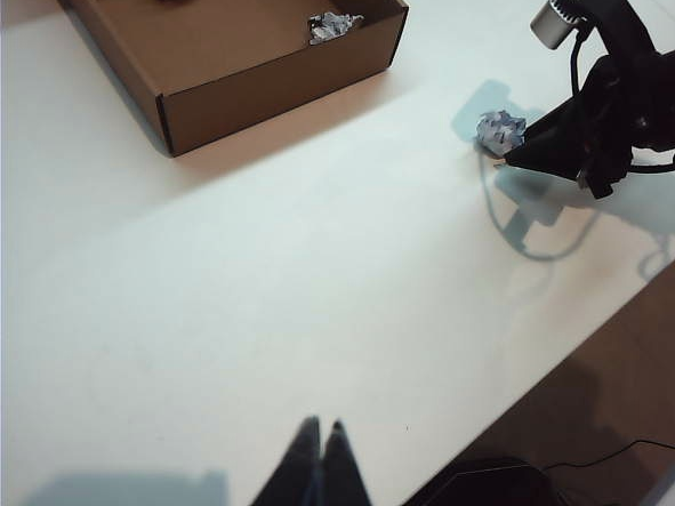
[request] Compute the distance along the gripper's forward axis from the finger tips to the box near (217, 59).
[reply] Around 376 millimetres
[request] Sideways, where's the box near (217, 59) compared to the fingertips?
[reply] Left by 124 millimetres
